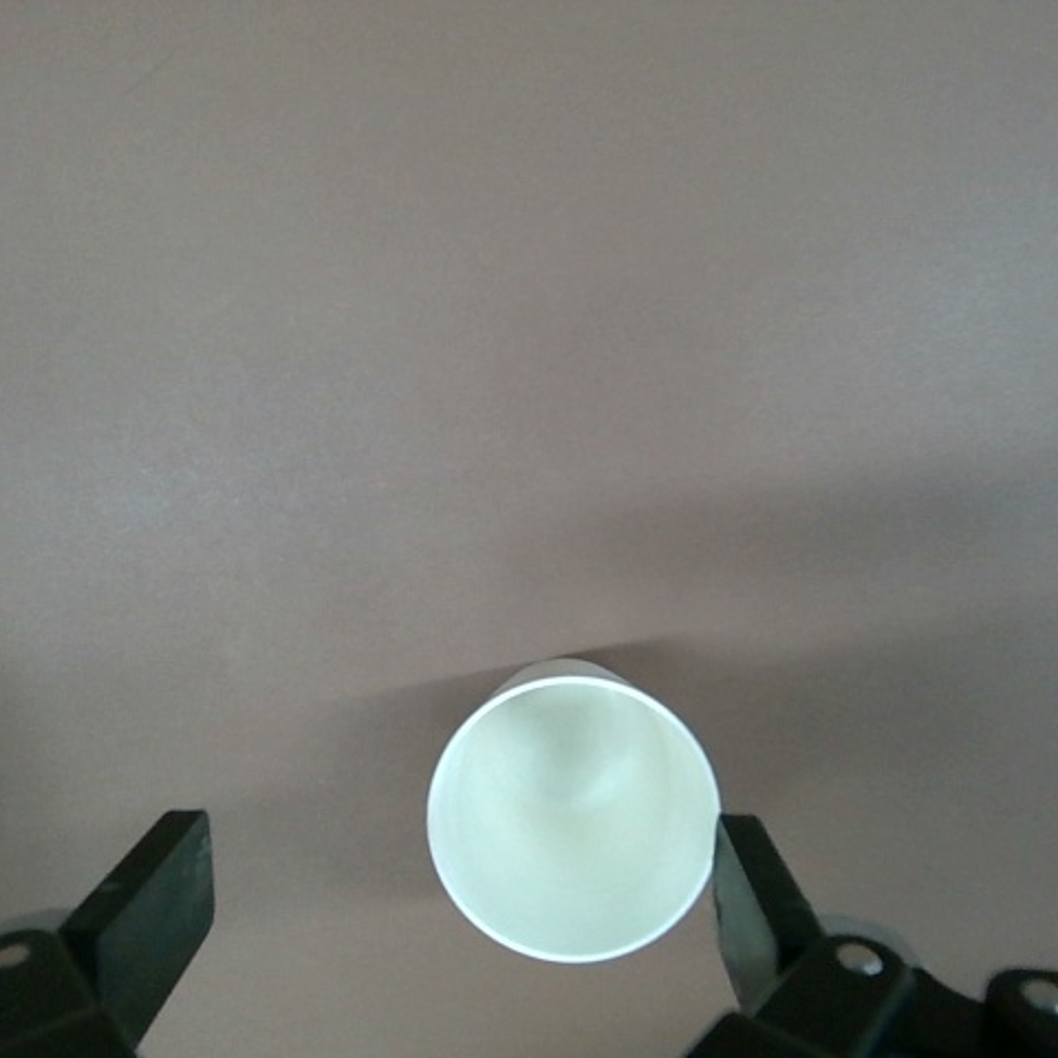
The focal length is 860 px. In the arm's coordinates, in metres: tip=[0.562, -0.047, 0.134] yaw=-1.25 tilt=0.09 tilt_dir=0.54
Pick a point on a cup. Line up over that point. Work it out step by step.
Cup: pixel (574, 827)
Spot straight below the gripper: (495, 712)
Gap right in the image ≈ 0.026 m
Gap up in the image ≈ -0.038 m
Image right, in the arm's axes = (cos(yaw), sin(yaw)) = (cos(-1.25), sin(-1.25)) = (0.315, -0.949)
Image up, in the arm's axes = (-sin(yaw), cos(yaw)) = (0.949, 0.315)
Move = gap right × image right + gap up × image up = 0.026 × (0.315, -0.949) + (-0.038) × (0.949, 0.315) = (-0.028, -0.037) m
New position = tip + move = (0.562, -0.047) + (-0.028, -0.037) = (0.534, -0.084) m
Length of the move = √((-0.028)² + (-0.037)²) = 0.046 m
Lined up already (within 0.02 m)? 0.046 ≥ 0.02, so no
